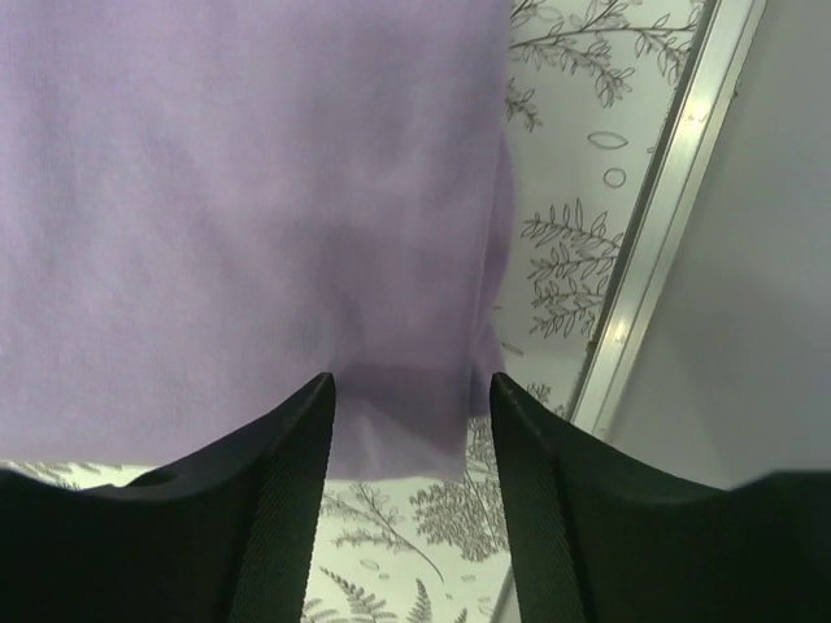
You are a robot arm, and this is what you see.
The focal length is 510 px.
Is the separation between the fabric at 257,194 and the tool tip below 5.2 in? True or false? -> True.
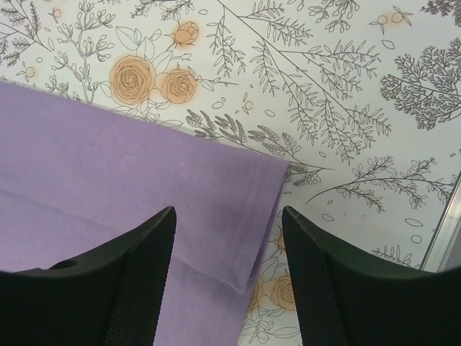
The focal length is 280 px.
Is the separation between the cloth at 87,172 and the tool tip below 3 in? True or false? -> False.
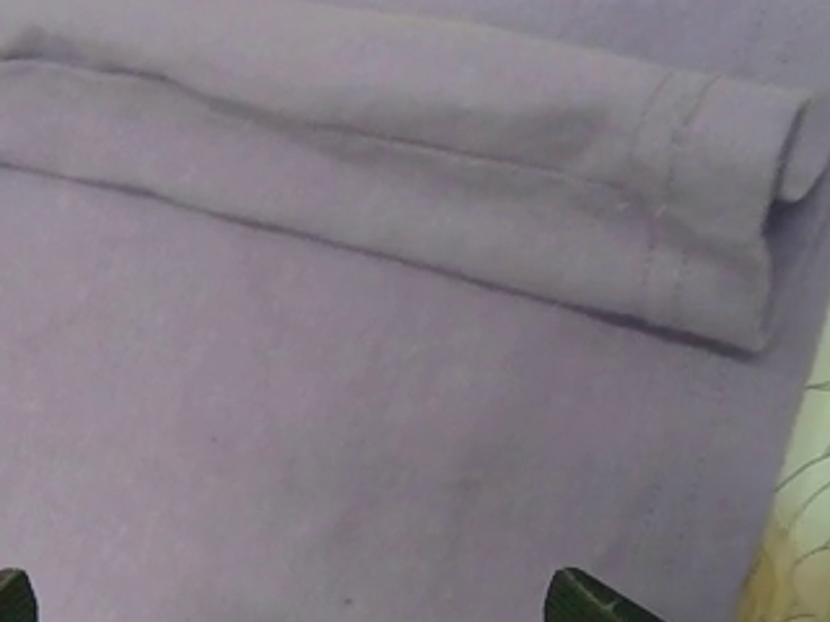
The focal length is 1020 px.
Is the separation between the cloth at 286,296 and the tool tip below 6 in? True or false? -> True.
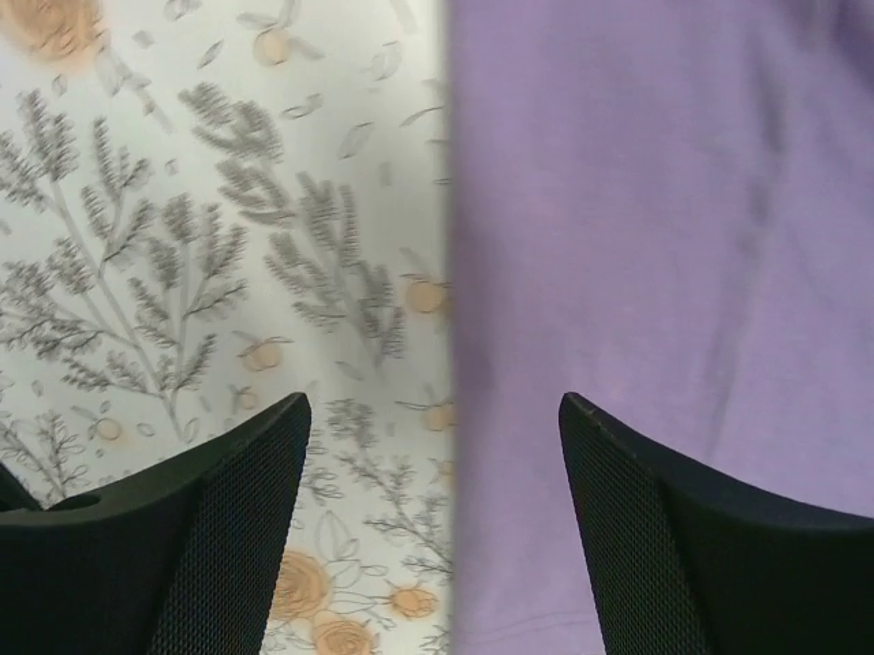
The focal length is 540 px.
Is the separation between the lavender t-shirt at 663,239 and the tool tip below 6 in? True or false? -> True.
